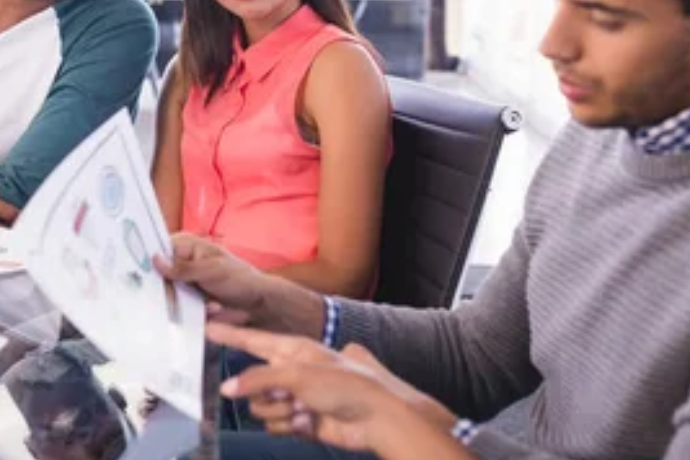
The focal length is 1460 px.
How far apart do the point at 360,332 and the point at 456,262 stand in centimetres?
43

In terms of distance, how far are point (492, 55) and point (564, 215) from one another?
4.02 m

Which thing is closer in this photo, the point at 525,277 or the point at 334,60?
the point at 525,277

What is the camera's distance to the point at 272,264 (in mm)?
2511

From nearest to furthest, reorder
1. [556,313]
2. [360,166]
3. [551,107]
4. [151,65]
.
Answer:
[556,313]
[360,166]
[151,65]
[551,107]

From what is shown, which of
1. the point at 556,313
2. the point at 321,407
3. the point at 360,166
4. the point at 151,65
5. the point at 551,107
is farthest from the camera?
the point at 551,107

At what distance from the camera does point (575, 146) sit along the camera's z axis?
5.58 feet

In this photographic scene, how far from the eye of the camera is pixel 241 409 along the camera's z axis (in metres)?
1.75

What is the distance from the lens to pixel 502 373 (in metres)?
1.81

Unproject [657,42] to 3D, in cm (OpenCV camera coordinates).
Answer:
(30, -18, 143)

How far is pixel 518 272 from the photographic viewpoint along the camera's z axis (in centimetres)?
177

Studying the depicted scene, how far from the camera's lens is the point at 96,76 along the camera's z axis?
2872mm

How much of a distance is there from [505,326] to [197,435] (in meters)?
0.48

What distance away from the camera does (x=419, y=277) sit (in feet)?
7.79

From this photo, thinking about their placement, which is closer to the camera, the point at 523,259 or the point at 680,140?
the point at 680,140

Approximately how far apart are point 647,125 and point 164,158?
144 centimetres

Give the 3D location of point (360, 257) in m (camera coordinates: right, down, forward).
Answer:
(0.02, 0.04, 2.42)

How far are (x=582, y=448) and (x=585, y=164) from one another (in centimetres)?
34

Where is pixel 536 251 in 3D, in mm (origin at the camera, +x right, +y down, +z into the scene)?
(219, 25, 1698)

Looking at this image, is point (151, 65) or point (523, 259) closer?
point (523, 259)

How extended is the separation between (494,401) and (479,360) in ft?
0.19

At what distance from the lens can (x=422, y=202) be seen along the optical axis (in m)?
2.40

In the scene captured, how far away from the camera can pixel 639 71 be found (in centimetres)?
144
